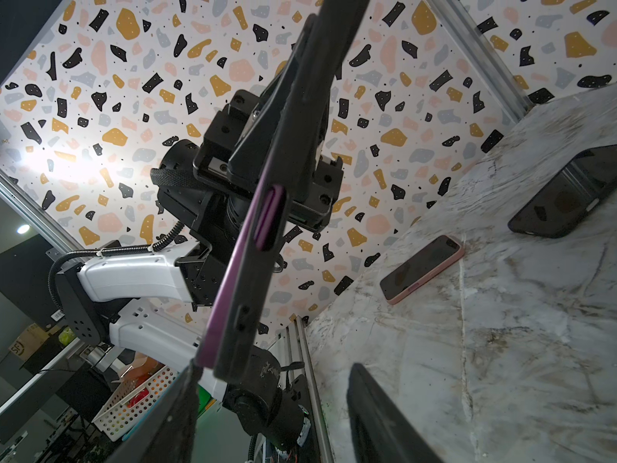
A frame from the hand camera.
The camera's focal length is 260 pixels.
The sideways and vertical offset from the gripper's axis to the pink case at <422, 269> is 26 cm right and 18 cm down.
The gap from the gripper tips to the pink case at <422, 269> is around 44 cm.
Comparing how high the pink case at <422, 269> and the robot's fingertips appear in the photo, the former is higher.
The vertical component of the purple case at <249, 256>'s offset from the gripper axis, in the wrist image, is 4 cm up.
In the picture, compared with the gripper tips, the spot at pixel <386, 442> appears lower.
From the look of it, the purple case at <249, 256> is 8 cm from the camera.
